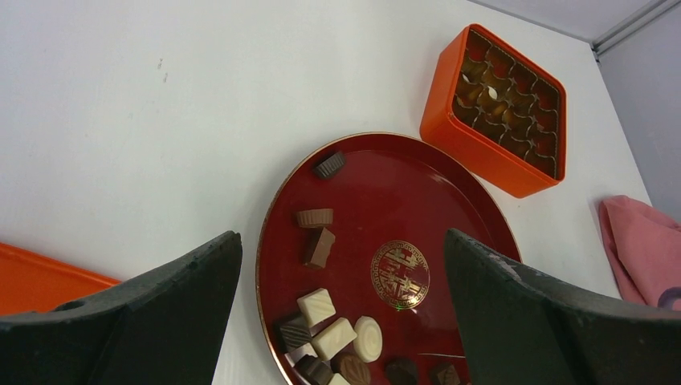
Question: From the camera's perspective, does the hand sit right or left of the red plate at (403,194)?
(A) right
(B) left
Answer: B

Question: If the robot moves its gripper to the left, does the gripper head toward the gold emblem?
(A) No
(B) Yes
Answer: A

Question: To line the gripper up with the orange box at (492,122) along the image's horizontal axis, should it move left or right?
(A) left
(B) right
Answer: B

